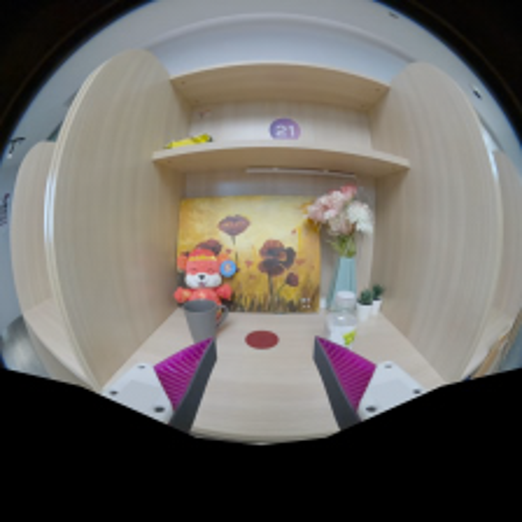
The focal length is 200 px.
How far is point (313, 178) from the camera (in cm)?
69.3
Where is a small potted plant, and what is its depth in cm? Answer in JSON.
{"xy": [364, 301], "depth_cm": 60.3}
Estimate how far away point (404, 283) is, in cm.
50.4
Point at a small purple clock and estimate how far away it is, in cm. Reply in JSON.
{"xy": [283, 127], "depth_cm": 62.5}
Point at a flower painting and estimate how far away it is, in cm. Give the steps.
Position in the image: (273, 248)
Endpoints: (178, 254), (318, 254)
Size in the image = 318 - 178 = 140 px
Actual size ≈ 48.8 cm
Depth = focal length * actual size / size in the image = 200 * 48.8 / 140 = 69.7 cm
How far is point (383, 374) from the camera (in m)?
0.082
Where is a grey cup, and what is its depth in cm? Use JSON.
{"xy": [201, 313], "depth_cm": 45.3}
